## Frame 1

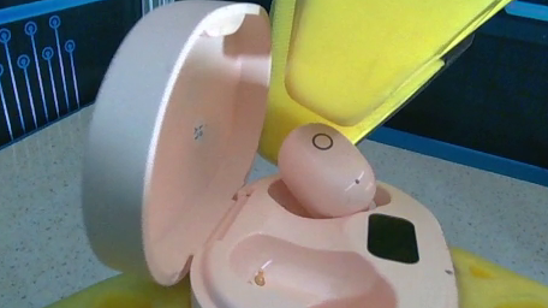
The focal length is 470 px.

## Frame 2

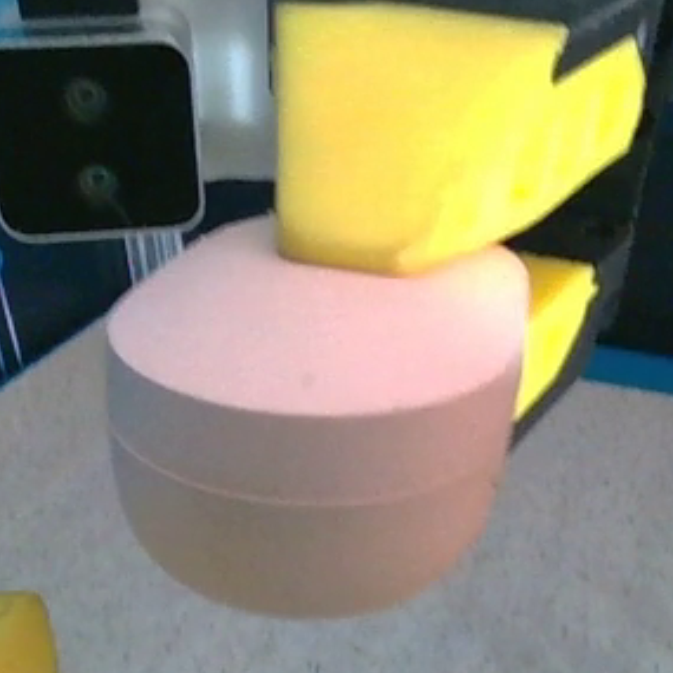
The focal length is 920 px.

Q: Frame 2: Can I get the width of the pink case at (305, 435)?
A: 36 millimeters
